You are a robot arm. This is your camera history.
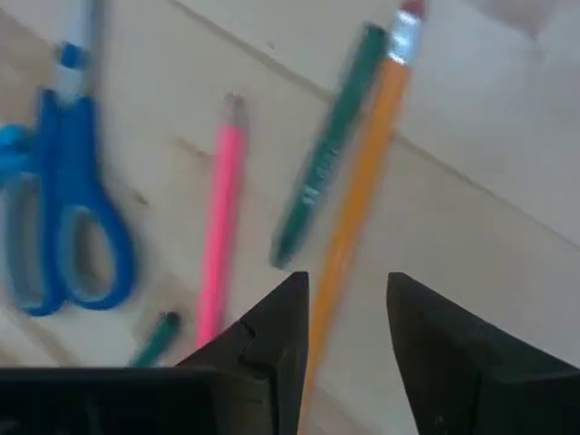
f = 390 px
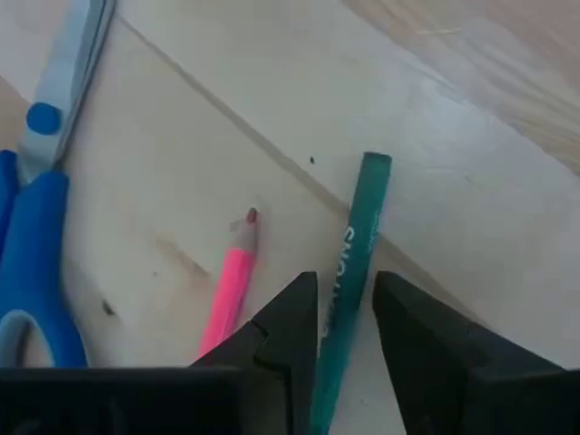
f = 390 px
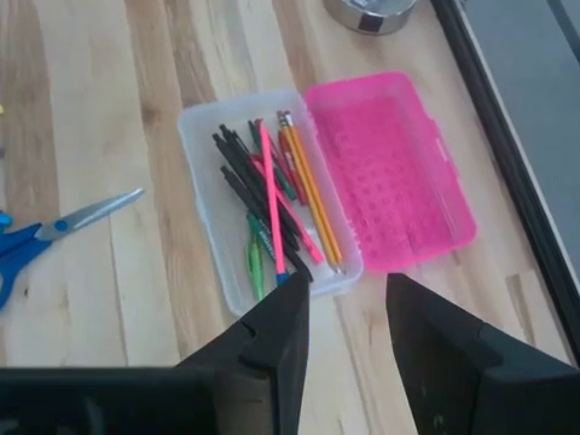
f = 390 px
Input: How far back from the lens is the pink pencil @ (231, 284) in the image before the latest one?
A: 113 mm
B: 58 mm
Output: A
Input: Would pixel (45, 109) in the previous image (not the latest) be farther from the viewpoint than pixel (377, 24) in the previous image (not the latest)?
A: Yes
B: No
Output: A
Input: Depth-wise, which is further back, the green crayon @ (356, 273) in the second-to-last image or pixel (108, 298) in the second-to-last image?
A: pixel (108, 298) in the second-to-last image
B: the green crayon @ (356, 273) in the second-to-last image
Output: A
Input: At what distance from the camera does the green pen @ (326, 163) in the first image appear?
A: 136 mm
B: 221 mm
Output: A
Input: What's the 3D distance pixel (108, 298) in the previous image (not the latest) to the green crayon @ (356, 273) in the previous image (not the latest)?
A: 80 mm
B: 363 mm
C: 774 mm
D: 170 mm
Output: A
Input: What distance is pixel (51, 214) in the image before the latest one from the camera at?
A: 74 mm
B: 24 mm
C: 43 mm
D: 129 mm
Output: D
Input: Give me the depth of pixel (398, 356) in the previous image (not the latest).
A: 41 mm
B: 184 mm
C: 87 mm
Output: C
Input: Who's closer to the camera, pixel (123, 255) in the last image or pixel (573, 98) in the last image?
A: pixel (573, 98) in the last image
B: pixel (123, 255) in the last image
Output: B
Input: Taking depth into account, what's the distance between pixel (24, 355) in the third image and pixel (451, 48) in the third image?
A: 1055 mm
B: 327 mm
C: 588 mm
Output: C
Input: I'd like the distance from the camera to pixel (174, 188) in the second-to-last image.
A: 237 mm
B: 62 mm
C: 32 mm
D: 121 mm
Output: D
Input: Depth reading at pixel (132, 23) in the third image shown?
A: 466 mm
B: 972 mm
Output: A
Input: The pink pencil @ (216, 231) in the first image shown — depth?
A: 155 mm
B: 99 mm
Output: A
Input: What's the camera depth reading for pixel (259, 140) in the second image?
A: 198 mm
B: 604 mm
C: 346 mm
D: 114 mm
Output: D
